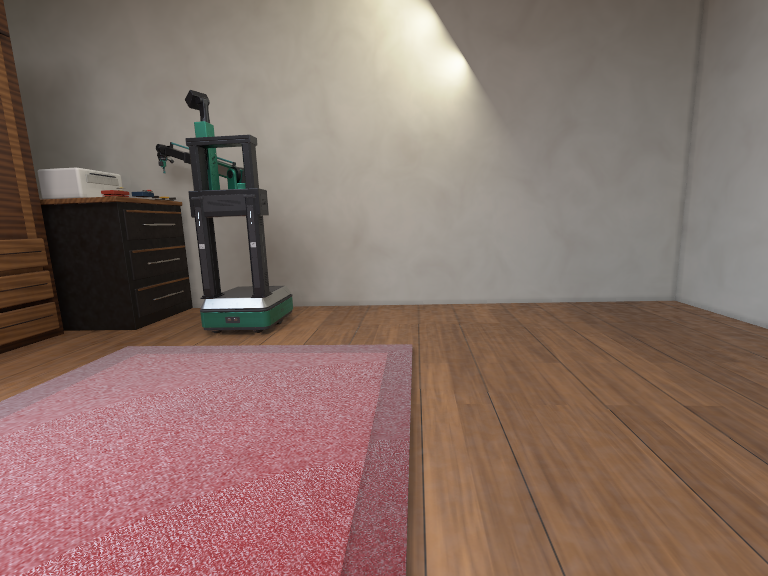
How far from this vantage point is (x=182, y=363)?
78.93 inches

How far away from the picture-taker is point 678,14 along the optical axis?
110.08 inches

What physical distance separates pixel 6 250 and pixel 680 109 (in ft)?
15.580

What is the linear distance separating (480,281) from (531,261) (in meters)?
0.447

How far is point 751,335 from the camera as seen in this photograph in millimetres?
2206

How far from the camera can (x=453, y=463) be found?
1.139 meters

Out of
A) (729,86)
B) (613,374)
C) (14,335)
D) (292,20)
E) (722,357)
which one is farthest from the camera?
(292,20)

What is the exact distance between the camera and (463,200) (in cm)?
314.7

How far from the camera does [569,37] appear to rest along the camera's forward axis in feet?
9.447

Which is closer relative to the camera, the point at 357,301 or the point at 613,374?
the point at 613,374

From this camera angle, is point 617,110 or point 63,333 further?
point 617,110

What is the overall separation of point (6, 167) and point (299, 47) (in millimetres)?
2152

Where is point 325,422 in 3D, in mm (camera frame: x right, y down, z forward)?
(-208, 479, 1358)

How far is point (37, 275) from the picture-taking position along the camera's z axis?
8.321 feet

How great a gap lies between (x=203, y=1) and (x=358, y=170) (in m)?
1.803

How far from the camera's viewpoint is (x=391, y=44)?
2.989 metres

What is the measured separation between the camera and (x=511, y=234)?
10.373 feet

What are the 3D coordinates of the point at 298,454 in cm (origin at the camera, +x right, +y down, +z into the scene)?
(-26.3, 51.2, 117.4)

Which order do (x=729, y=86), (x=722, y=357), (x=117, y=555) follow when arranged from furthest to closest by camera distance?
(x=729, y=86) > (x=722, y=357) > (x=117, y=555)

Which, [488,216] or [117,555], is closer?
[117,555]

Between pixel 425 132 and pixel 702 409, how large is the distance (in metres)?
2.533

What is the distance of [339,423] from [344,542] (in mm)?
516

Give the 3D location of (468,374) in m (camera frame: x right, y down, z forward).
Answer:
(0.397, 0.406, 1.790)
